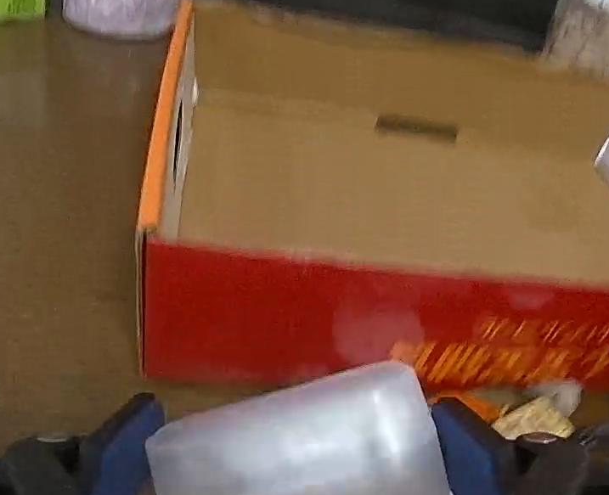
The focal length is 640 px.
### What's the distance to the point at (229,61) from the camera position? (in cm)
38.0 cm

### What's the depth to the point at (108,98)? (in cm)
38.7 cm

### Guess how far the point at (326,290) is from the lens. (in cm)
20.1 cm

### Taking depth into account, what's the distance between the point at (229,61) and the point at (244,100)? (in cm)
2.9 cm

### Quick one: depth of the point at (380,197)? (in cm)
35.3 cm

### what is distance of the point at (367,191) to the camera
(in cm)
35.4 cm

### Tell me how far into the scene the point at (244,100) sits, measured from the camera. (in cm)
39.8 cm

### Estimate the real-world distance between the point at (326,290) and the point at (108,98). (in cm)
25.3 cm

